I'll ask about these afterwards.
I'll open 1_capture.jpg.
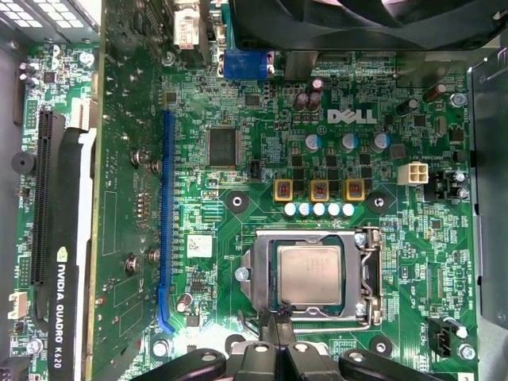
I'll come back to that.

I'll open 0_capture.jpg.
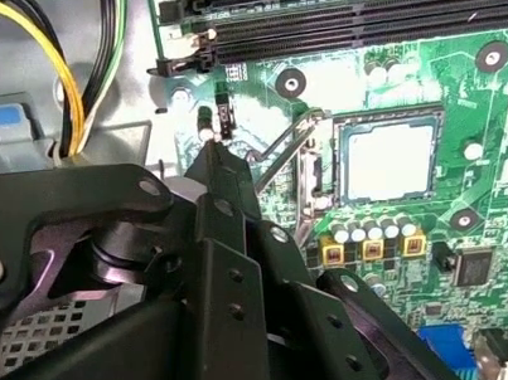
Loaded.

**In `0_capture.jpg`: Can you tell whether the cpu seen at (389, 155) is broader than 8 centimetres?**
No

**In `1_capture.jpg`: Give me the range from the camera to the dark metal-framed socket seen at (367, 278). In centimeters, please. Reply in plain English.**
16.2 centimetres.

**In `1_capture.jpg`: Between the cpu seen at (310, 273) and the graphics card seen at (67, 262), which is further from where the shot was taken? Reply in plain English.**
The farther one is the cpu.

